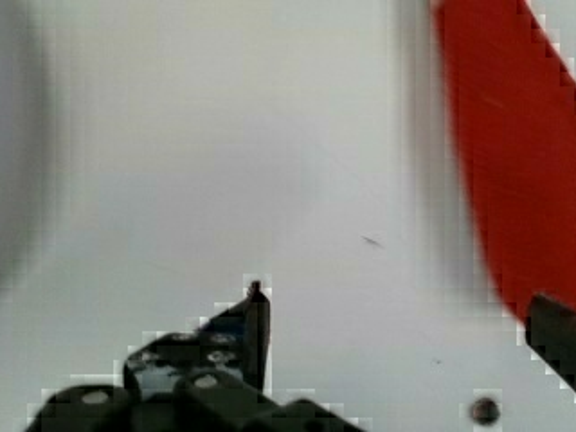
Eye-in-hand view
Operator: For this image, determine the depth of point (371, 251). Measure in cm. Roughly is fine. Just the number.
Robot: 23
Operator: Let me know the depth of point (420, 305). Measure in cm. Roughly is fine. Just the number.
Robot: 23
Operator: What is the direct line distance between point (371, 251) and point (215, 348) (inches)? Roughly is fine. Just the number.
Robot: 5
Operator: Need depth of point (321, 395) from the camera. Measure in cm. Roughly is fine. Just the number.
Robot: 23
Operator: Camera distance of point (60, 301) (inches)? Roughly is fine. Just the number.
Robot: 10
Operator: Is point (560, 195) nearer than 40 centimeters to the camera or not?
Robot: yes
